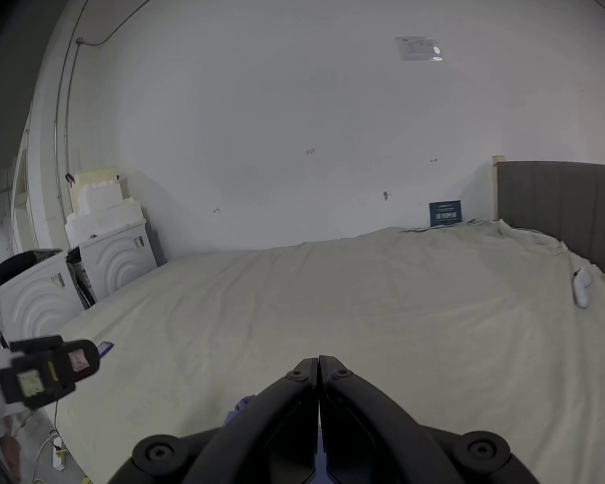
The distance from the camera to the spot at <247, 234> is 132.9 cm.
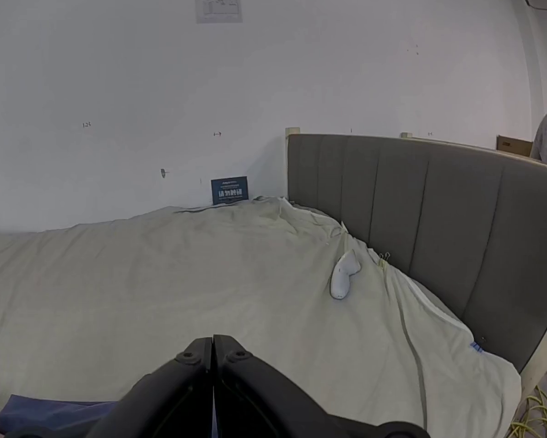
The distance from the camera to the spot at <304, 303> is 48.7 cm.
